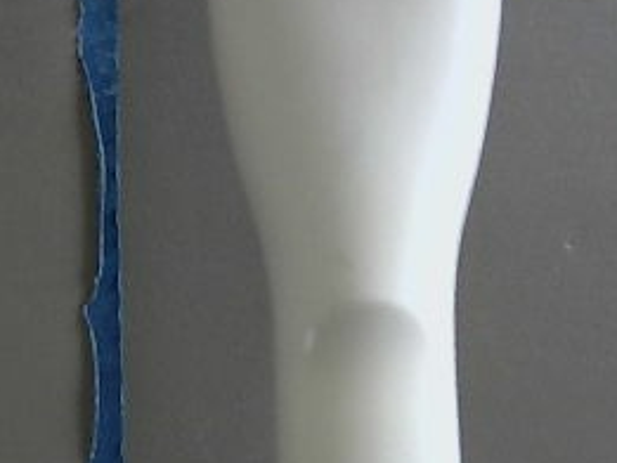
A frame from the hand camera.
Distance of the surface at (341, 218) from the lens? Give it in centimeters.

12.5 cm

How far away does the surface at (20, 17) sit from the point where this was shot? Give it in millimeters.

266 mm

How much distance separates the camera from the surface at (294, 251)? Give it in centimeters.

12.7 cm

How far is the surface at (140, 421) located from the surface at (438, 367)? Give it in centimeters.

17.5 cm

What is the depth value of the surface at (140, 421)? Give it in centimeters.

29.1 cm

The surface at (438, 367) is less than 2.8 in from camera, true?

No

